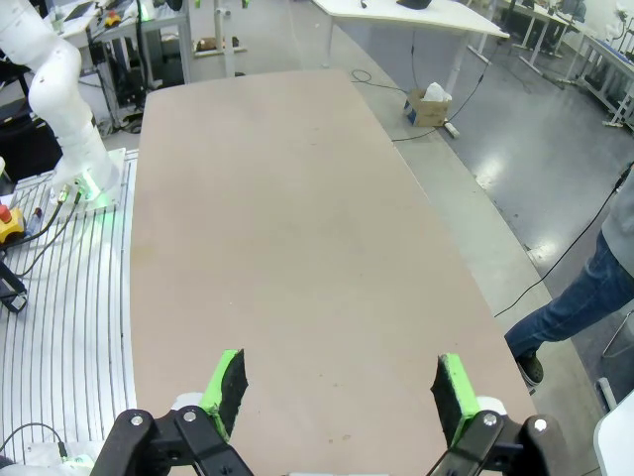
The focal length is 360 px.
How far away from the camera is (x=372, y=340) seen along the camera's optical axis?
0.535 meters

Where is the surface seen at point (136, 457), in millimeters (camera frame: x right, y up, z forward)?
(-45, -52, 70)

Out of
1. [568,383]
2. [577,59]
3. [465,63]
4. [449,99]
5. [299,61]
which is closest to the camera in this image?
[568,383]

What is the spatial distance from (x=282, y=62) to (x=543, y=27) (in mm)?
4478

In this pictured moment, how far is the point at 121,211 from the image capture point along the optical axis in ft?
2.736

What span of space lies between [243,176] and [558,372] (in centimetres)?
170.7

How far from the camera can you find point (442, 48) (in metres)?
3.496

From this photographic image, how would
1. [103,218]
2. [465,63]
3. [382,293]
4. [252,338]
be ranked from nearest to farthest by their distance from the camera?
[252,338]
[382,293]
[103,218]
[465,63]

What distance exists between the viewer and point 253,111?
86.7 cm

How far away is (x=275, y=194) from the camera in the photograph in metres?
0.699

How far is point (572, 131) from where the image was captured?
2.888 m

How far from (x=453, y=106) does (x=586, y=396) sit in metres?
2.478

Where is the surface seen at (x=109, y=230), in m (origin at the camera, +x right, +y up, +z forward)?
(-0.527, 0.046, 0.795)

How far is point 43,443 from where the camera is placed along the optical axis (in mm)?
471

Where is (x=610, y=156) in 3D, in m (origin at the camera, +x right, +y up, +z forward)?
(3.109, 0.980, 2.748)

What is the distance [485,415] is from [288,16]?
459.1 cm

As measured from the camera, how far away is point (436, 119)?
8.104 ft

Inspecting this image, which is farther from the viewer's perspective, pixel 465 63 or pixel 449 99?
pixel 465 63

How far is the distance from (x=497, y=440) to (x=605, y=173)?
3.719 meters

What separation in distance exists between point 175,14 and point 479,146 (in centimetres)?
236.4

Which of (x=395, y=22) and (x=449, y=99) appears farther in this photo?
(x=449, y=99)

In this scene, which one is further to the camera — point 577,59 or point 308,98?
point 577,59

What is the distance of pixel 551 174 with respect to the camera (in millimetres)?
2375
